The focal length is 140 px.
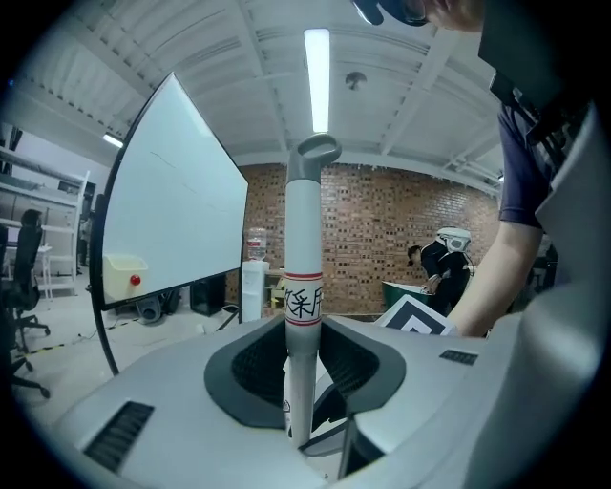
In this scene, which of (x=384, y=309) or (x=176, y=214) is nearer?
(x=176, y=214)

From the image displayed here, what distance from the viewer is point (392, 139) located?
173.5 cm

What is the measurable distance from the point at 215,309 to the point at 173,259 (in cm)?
180.7

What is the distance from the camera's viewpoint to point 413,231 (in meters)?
1.99

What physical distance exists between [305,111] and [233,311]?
291.7 centimetres

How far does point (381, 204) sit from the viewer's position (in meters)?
2.07

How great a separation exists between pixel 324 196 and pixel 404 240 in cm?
146.0

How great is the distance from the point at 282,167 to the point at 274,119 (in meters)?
0.77

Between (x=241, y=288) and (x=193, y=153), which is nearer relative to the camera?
(x=193, y=153)

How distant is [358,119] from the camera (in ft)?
5.52

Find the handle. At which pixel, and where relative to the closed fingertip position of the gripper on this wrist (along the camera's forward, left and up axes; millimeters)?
(304, 249), offset (-24, 6, 47)

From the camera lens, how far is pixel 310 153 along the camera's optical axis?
9.3cm

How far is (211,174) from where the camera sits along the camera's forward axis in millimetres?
770

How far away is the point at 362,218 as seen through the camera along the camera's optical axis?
2.08 meters

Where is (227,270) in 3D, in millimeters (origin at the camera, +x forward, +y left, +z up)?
(1089, 599, -265)

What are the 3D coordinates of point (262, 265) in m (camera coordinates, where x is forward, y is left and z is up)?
(1.780, 0.495, -0.351)

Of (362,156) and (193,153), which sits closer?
(193,153)

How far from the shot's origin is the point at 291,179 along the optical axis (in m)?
0.09

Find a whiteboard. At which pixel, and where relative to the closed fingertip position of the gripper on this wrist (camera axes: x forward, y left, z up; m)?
(172, 210), offset (0.395, 0.576, 0.177)
